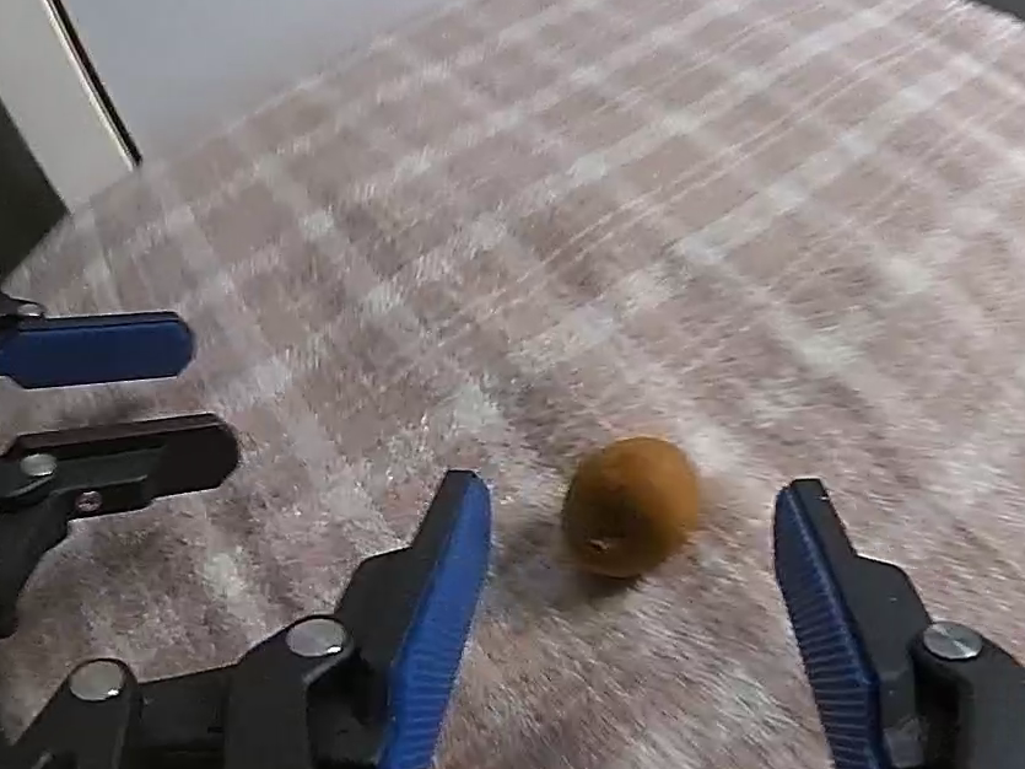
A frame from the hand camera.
1. I'd like to know the width of the small brown kiwi-like fruit at <635, 494>.
(a) 16 millimetres
(b) 27 millimetres
(b)
2. In this picture, how far from the camera is the small brown kiwi-like fruit at <635, 494>?
(a) 76 millimetres
(b) 40 millimetres
(c) 143 millimetres
(c)
